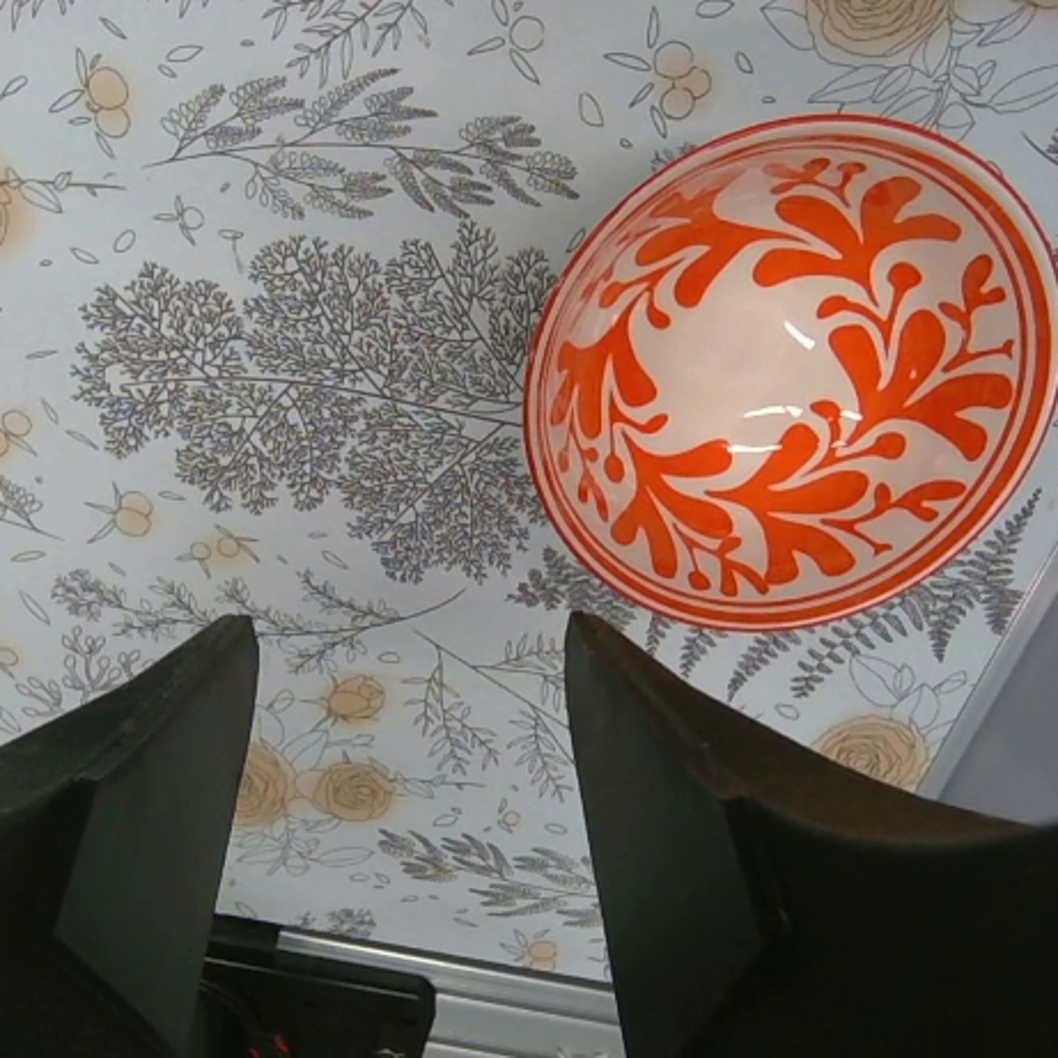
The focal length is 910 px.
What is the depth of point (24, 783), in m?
0.078
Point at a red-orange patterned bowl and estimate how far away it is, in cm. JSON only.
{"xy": [795, 370], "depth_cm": 23.3}
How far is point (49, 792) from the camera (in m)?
0.075
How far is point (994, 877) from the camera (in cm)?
4.2
